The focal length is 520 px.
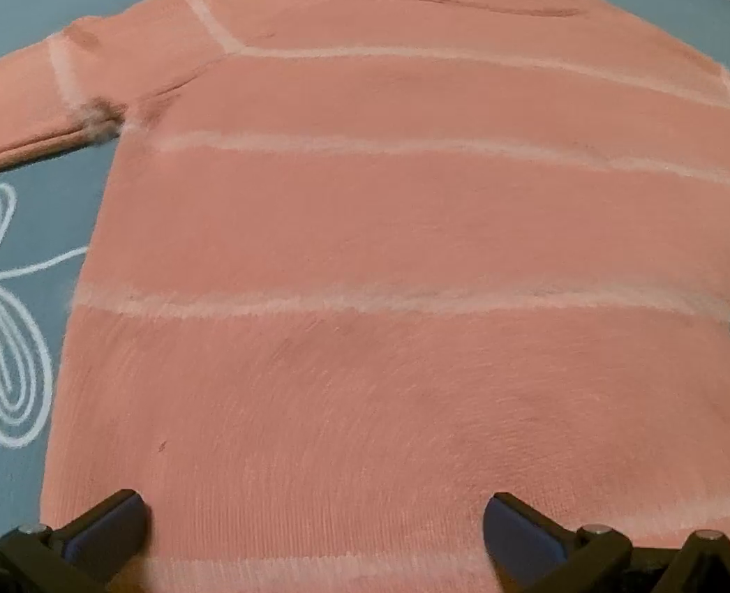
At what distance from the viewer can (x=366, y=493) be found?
142 millimetres

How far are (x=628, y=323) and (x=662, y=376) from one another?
2.5cm

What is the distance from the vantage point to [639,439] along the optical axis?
0.16 m

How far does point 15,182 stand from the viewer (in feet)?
0.69

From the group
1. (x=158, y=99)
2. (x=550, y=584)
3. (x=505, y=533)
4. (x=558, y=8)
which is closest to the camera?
(x=550, y=584)

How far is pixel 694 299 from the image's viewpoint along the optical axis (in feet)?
0.65

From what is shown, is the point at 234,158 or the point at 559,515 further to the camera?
the point at 234,158

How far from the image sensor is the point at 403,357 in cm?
16.8

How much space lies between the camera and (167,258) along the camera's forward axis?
0.595ft

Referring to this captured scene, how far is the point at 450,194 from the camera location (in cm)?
21.4

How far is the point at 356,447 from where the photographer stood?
0.15 m

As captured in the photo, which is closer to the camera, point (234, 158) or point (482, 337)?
point (482, 337)

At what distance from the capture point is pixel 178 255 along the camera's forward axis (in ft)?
0.60

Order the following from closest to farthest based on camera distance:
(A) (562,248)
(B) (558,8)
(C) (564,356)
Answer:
1. (C) (564,356)
2. (A) (562,248)
3. (B) (558,8)

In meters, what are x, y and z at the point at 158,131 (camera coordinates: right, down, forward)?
(-0.095, -0.081, 0.225)

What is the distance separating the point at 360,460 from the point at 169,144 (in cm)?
16.4

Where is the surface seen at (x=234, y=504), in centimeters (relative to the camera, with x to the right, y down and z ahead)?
(-3.7, 5.9, 13.6)

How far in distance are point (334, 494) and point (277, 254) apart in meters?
0.09

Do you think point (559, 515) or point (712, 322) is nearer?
point (559, 515)

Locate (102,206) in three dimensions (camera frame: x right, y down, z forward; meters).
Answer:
(-0.106, -0.040, 0.193)

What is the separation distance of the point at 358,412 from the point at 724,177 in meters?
0.27

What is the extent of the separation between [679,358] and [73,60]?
358 millimetres

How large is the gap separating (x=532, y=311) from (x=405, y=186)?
7.3 cm
